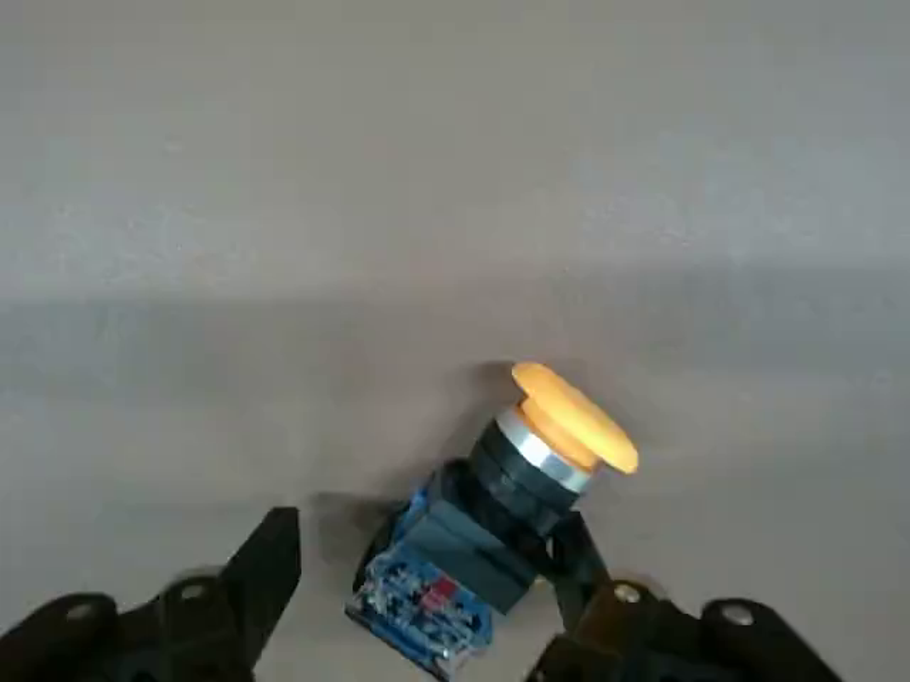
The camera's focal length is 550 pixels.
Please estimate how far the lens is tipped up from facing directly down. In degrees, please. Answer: ~6°
